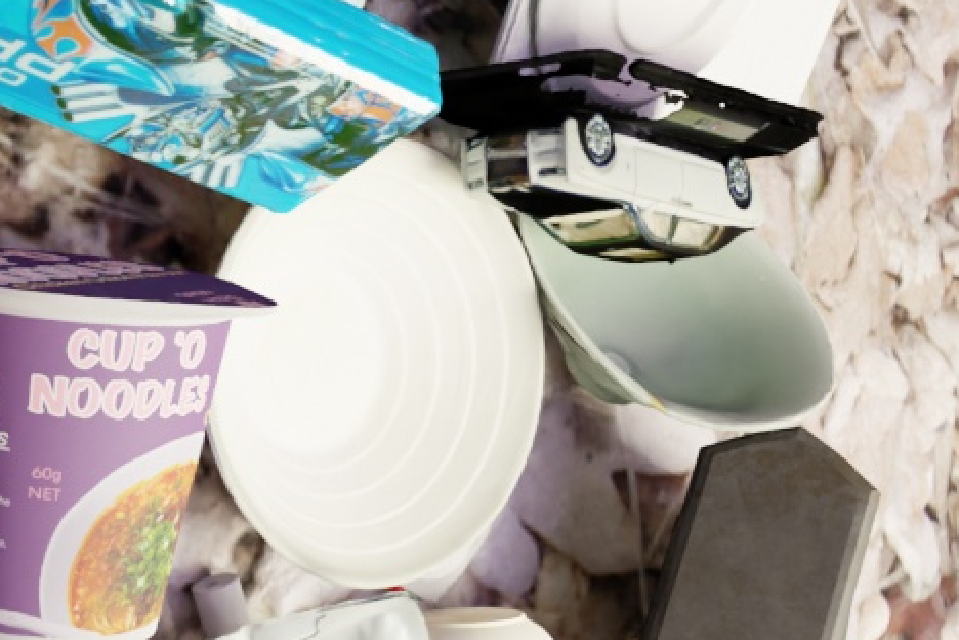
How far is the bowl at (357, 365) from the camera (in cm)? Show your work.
Opposite edges: (404, 139), (404, 588)
Real size ≈ 18.0 cm
Size in the image = 588 − 139 = 449 px
Focal length ≈ 1880 px
Distance = focal length × real size ÷ size in the image = 1880 × 18.0 ÷ 449 = 75.4 cm
